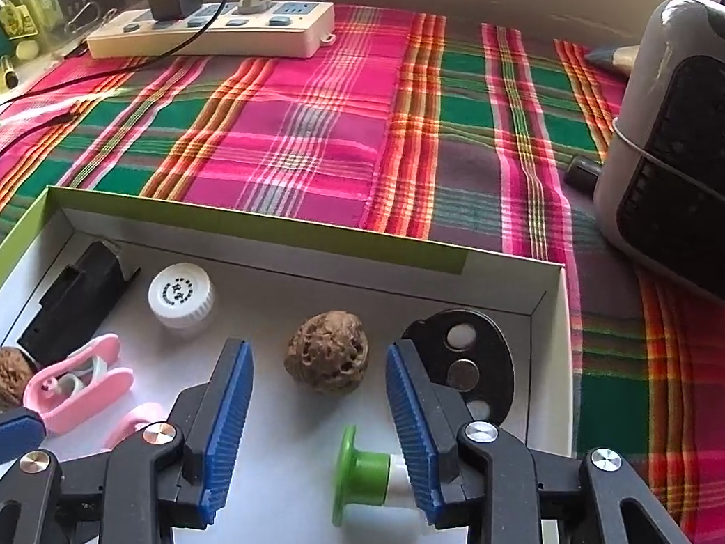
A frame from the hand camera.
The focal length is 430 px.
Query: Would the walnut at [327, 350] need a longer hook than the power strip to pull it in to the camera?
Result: no
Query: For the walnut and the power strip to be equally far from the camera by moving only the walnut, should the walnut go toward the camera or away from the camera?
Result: away from the camera
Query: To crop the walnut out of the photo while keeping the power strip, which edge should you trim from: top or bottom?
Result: bottom
